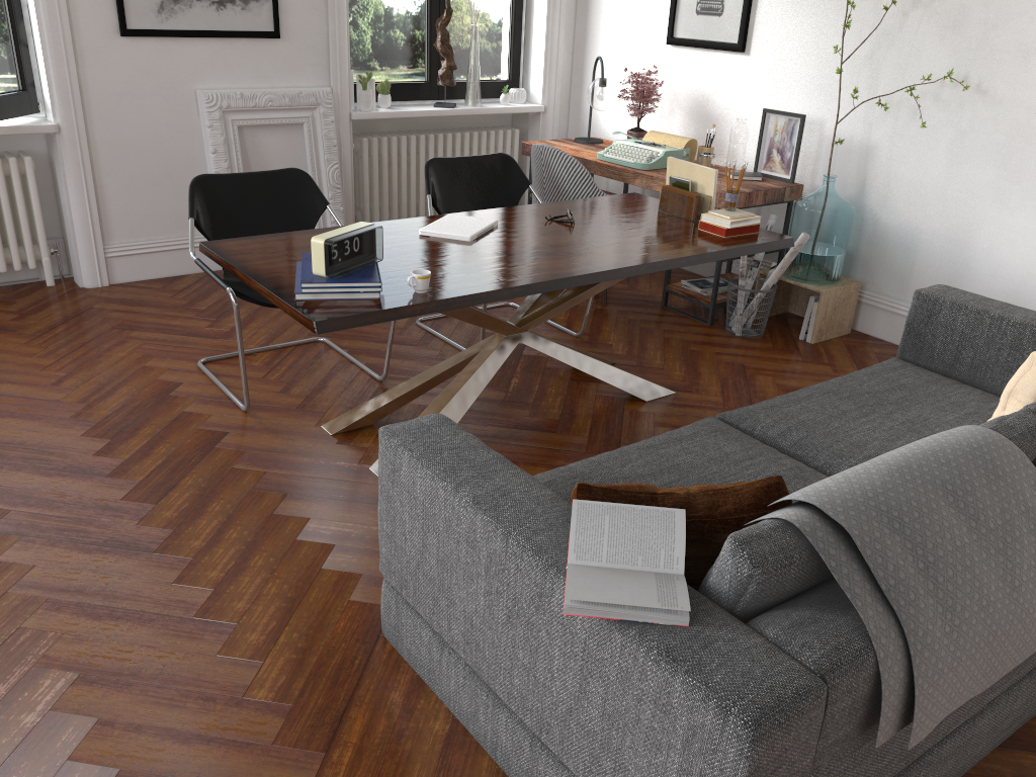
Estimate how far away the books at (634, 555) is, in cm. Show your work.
Opposite edges: (567, 562), (684, 562)
True size ≈ 22.4 cm
Apparent size = 684 - 567 = 117 px
Focal length ≈ 900 px
Distance = focal length * true size / apparent size = 900 * 22.4 / 117 = 172.3 cm
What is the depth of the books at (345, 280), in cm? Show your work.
Opposite edges: (300, 270), (378, 270)
True size ≈ 25.8 cm
Apparent size = 378 - 300 = 78 px
Distance = focal length * true size / apparent size = 900 * 25.8 / 78 = 297.7 cm
